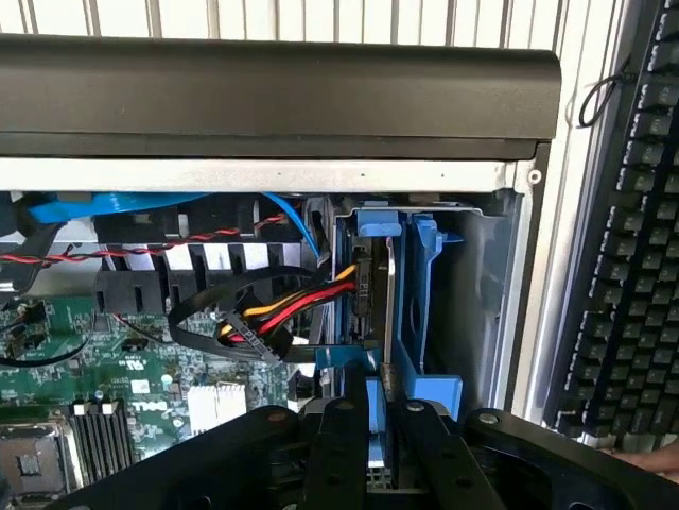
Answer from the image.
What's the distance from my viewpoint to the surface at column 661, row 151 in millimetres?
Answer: Close to 285 mm.
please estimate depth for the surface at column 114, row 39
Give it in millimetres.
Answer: Somewhere near 135 mm.
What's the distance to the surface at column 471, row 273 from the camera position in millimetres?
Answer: It's about 209 mm away.
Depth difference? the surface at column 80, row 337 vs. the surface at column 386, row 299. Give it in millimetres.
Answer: Something like 134 mm.
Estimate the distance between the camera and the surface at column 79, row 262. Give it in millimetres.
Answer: About 310 mm from the camera.
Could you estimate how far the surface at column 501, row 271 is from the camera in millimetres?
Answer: It's 179 mm away.
